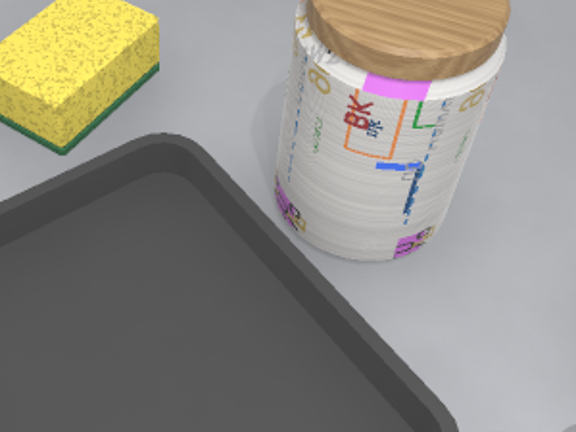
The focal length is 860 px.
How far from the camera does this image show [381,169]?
36.0 centimetres

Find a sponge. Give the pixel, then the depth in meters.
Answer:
[70, 68], 0.426 meters

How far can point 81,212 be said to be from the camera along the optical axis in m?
0.414

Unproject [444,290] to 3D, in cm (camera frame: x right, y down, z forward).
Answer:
(7.3, 3.5, 41.1)

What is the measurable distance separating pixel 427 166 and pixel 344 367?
9.3 cm

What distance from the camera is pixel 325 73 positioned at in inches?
13.25

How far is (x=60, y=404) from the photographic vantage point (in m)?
0.351

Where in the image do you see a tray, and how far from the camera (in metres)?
[143,406], 0.355 metres

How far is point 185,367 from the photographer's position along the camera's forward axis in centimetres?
36.8

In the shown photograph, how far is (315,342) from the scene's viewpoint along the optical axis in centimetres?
38.3

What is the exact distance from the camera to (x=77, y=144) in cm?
44.6

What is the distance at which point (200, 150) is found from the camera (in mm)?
417

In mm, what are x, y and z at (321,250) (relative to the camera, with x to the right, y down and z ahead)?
(16, 16, 418)
